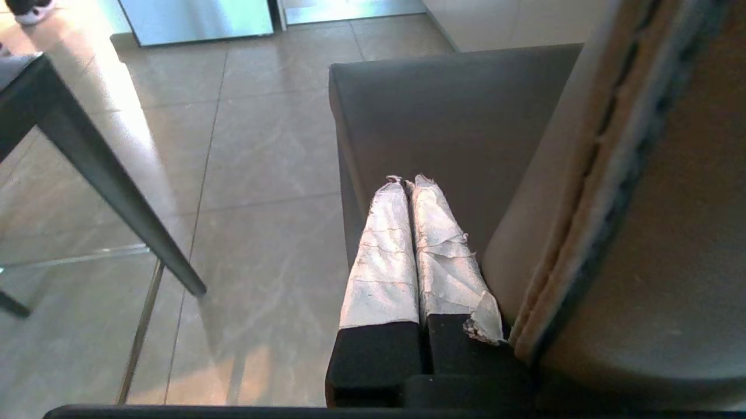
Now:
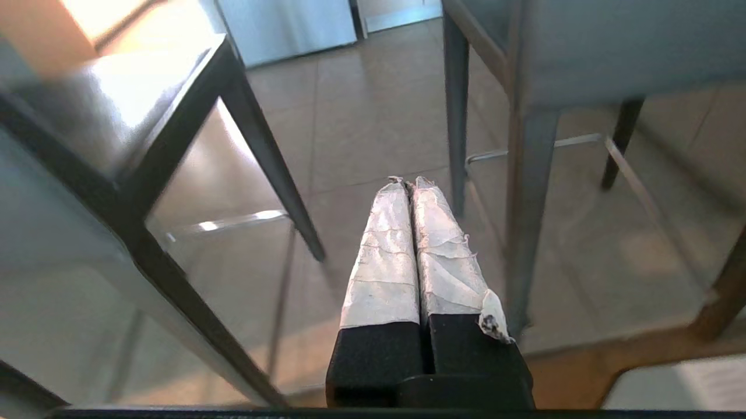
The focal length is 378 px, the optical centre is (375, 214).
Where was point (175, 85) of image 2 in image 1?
out of view
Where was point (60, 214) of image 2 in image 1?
out of view
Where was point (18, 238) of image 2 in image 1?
out of view
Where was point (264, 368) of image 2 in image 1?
out of view
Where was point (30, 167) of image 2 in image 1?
out of view
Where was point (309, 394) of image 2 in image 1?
out of view
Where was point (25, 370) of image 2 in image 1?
out of view
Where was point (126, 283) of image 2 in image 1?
out of view
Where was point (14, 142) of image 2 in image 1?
out of view
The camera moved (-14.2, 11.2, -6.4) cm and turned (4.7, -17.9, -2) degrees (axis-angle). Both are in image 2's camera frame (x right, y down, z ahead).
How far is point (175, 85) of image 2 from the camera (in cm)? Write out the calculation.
Same point in image 1: out of view, so can't triangulate
Estimated depth ≈ 45.2 cm
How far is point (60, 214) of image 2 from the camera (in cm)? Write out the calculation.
Same point in image 1: out of view, so can't triangulate
Estimated depth ≈ 27.9 cm
